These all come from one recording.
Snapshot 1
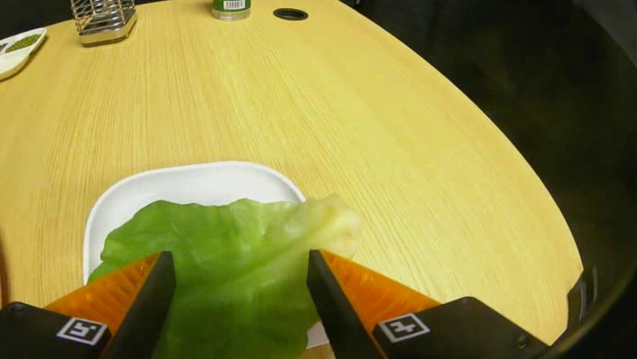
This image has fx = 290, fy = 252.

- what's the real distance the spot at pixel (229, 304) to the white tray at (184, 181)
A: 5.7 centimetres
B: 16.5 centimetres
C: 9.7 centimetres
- C
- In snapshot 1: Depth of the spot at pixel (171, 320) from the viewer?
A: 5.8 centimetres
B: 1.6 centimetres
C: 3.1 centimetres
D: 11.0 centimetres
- D
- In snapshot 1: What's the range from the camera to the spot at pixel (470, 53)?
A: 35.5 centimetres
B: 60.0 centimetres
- B
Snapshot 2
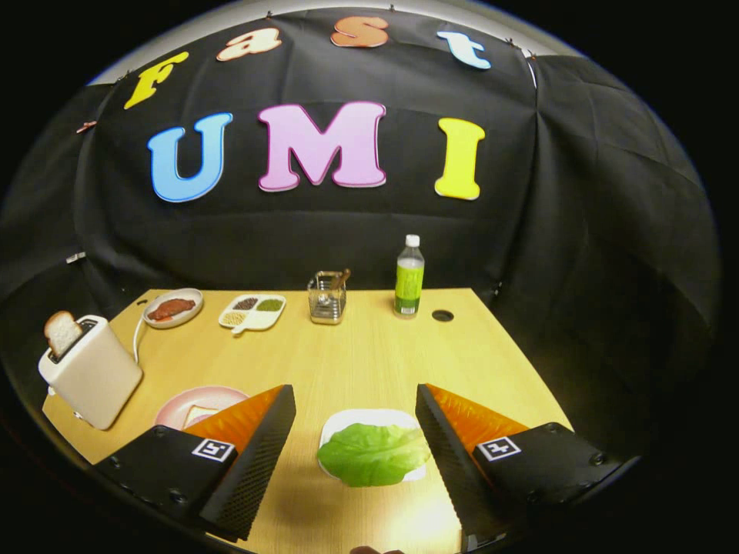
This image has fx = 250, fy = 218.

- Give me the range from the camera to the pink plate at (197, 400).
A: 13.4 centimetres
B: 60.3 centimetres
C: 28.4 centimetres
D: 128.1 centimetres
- C
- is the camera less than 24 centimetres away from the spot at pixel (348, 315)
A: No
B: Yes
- A
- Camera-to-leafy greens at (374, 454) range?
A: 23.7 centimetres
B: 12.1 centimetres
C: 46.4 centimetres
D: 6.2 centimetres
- A
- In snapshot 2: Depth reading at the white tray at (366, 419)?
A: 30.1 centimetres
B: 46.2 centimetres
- A
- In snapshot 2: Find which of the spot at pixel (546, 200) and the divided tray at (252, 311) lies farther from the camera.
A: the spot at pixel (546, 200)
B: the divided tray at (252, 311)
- A
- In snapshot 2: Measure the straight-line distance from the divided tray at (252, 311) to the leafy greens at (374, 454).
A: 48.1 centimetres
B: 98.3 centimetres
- A
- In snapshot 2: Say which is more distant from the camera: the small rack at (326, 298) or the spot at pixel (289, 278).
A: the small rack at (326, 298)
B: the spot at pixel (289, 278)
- B
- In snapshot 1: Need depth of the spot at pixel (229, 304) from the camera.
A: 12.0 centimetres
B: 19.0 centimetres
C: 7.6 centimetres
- A
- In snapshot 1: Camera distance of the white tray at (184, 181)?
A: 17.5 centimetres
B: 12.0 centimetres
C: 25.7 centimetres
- A
